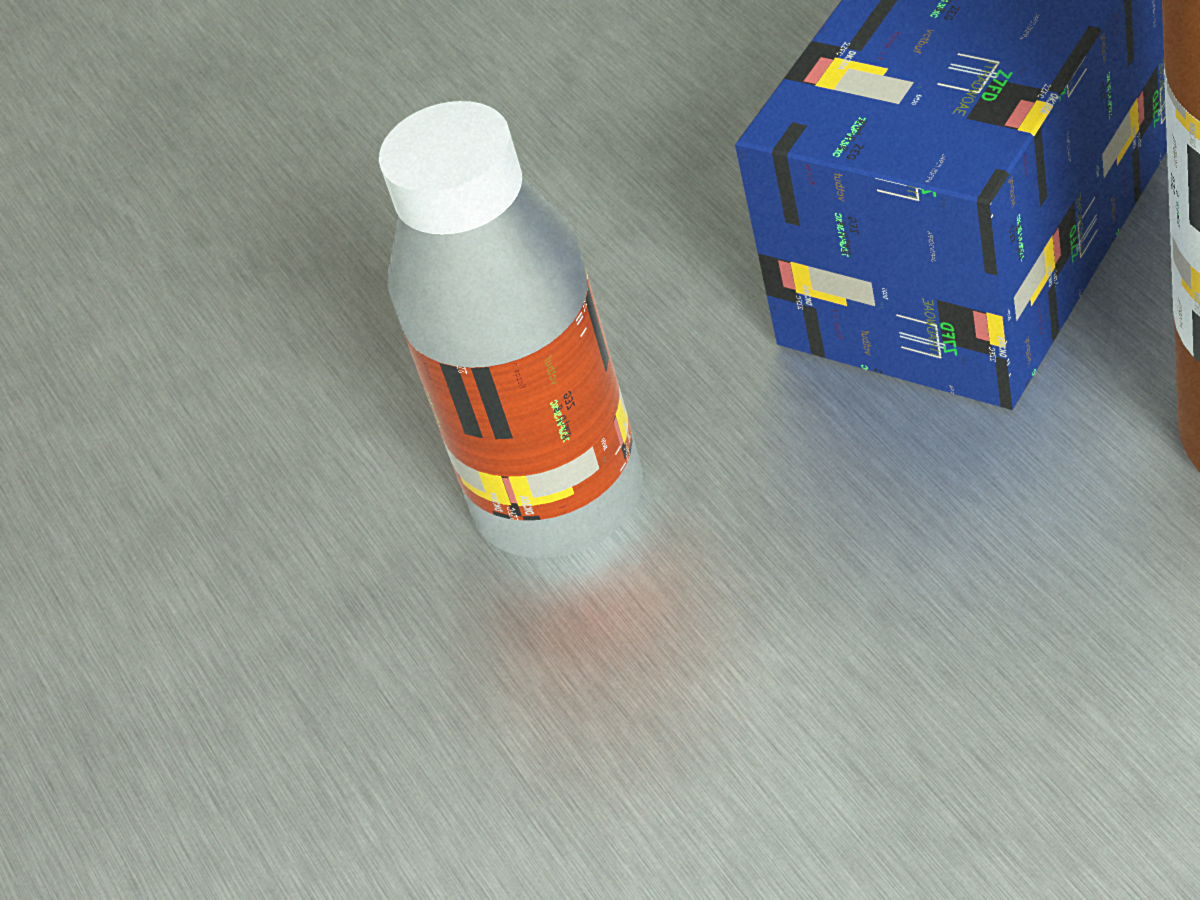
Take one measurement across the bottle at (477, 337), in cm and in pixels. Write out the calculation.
Actual size: about 4.5 cm
Endpoints: (413, 359), (593, 299)
Size in pixels = sqrt((593 - 413)^2 + (359 - 299)^2) = 190 px
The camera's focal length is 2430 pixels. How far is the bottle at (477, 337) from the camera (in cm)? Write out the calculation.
Depth = focal length * actual size / size in pixels = 2430 * 4.5 / 190 = 57.6 cm
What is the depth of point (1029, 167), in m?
0.579
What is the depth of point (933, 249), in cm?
58.5
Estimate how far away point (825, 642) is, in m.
0.579
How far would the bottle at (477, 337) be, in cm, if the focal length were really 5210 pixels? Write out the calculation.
Depth = focal length * actual size / size in pixels = 5210 * 4.5 / 190 = 123.4 cm
